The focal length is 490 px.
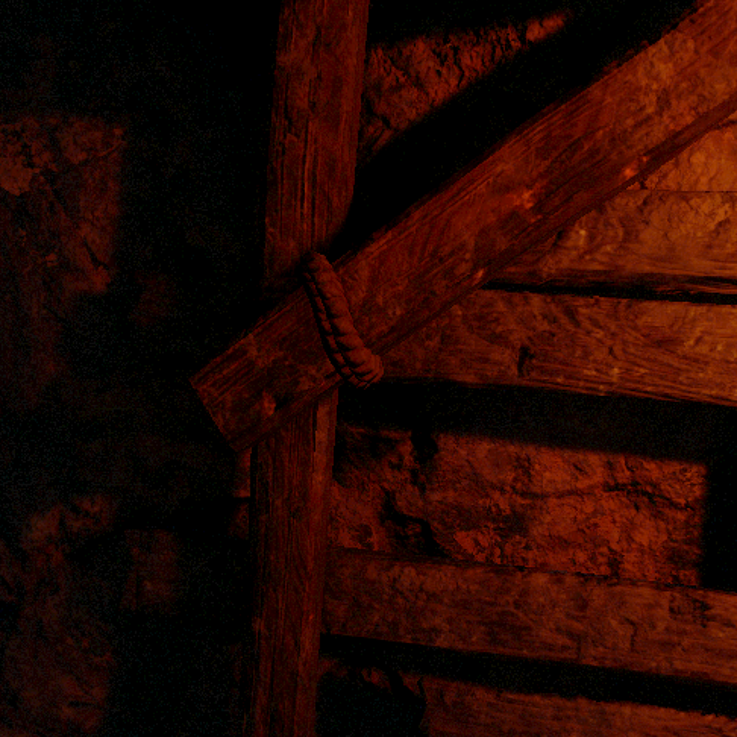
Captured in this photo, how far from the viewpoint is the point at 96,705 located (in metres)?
1.42

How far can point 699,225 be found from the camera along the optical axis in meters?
1.25

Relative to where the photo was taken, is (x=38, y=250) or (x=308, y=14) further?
(x=38, y=250)

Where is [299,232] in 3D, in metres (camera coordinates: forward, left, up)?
(1.09, 0.15, 0.29)

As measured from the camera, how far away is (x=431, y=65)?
60.9 inches

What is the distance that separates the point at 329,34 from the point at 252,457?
936 mm

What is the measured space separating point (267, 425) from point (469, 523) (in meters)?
0.96

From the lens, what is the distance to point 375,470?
1.59m

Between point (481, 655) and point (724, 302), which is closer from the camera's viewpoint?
point (481, 655)

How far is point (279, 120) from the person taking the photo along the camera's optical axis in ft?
3.60

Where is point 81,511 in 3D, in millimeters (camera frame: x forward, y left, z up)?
(1461, 917, -460)

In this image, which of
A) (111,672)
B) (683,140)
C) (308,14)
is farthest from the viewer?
(111,672)

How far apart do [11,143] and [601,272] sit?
1.73m

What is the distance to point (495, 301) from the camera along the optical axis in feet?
4.12

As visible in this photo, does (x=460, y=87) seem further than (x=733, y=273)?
Yes

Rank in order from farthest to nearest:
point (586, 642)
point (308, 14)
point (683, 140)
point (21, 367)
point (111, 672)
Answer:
point (21, 367) → point (111, 672) → point (586, 642) → point (308, 14) → point (683, 140)

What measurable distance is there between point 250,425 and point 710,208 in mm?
1198

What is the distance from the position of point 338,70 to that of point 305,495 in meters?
0.92

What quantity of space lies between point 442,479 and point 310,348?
0.87m

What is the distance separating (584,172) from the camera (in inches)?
36.6

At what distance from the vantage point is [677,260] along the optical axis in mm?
1246

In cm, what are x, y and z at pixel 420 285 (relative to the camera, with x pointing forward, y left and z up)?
(92, -9, 15)

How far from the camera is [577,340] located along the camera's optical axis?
1.24 meters
